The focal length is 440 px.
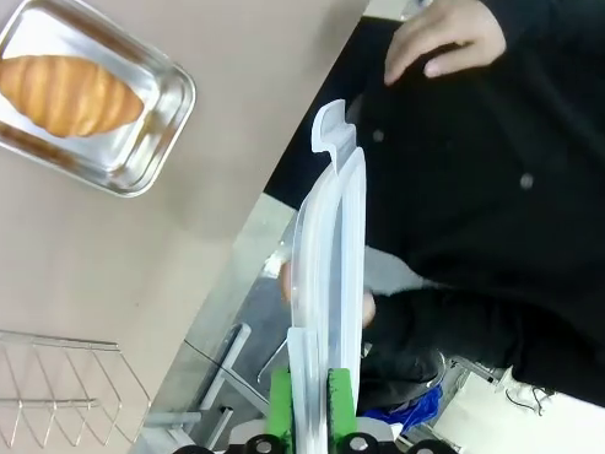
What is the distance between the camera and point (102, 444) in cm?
51.7

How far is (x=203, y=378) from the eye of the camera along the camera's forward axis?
2.00 meters

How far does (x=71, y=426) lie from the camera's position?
18.50 inches

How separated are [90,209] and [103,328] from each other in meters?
0.15

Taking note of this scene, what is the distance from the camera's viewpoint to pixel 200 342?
1.89 meters

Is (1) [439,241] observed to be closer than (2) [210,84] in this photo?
No

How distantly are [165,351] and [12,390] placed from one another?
0.685 feet

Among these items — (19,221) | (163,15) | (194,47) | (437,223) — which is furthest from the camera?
(437,223)

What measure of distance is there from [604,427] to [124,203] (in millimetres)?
5145

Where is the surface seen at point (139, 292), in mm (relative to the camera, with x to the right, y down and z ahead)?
(-189, 75, 487)

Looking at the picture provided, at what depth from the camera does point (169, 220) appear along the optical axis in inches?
19.06

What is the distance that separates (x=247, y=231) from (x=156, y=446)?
1.05m

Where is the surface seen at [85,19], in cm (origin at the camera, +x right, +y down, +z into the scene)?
(-17.8, -17.8, 31.3)

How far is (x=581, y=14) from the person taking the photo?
0.39 meters

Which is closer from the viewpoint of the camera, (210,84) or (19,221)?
(19,221)

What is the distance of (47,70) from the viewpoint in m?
0.30

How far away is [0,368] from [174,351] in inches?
9.34

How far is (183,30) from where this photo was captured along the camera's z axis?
407mm

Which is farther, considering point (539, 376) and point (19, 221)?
point (539, 376)

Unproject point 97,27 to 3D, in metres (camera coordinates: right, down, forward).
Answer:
(-0.175, -0.177, 0.331)

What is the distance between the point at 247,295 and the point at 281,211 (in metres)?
0.41

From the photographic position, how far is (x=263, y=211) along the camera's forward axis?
188.5cm

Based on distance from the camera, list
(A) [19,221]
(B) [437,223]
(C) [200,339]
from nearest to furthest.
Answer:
(A) [19,221]
(B) [437,223]
(C) [200,339]
